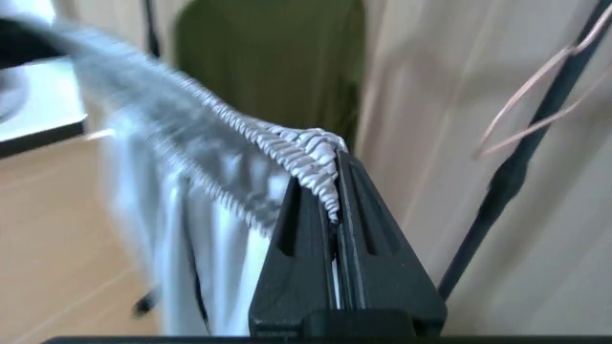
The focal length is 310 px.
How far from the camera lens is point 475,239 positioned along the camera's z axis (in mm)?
510

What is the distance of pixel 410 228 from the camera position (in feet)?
2.17

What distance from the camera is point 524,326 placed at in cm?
64.6

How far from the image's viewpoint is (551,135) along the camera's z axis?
47.3cm

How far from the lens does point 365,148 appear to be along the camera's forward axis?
61.9cm
